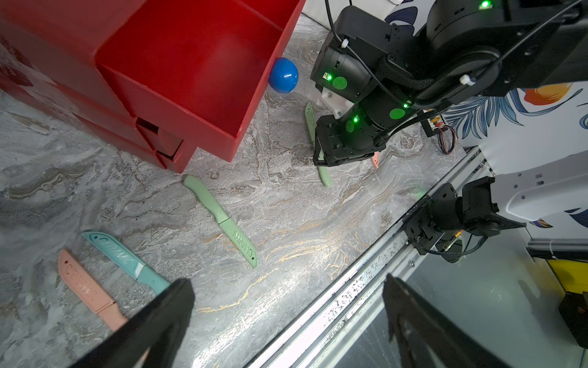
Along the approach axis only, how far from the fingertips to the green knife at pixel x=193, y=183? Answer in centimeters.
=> The green knife at pixel x=193, y=183 is 21.5cm ahead.
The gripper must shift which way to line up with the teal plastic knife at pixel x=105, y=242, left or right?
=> Confirmed: left.
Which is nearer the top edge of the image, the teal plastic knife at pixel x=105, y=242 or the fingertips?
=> The teal plastic knife at pixel x=105, y=242 is closer to the top edge than the fingertips.
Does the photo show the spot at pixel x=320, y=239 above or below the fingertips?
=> The spot at pixel x=320, y=239 appears above the fingertips in the photo.
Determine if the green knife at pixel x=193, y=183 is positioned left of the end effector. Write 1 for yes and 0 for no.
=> 1
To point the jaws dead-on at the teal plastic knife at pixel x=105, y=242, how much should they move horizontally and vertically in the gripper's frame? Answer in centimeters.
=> Go 24.0cm to the left and 10.7cm down.
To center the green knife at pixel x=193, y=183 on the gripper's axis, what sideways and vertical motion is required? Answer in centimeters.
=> Shift 14.9cm to the left and 6.6cm down.
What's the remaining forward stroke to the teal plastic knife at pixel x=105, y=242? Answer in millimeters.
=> Roughly 139mm.
